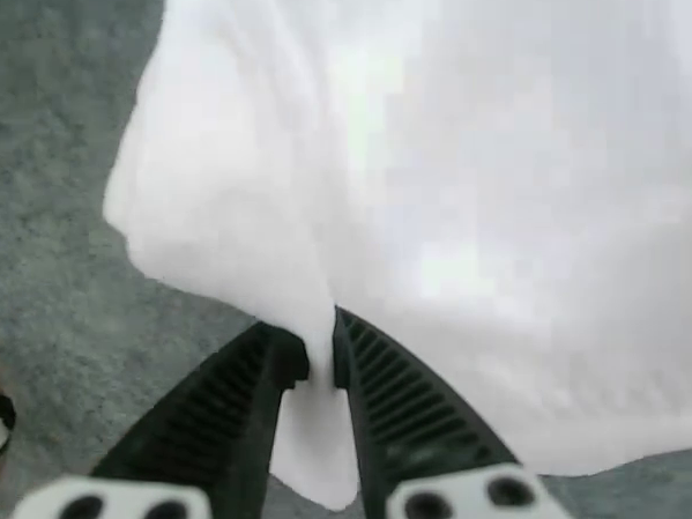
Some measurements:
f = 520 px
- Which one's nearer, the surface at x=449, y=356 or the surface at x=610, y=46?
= surface at x=610, y=46
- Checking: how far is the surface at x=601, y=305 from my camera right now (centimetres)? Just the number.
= 14.8
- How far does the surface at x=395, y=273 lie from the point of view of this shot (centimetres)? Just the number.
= 15.1
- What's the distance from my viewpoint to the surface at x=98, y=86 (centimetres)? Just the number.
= 13.9
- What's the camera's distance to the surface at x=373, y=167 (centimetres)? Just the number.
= 13.9
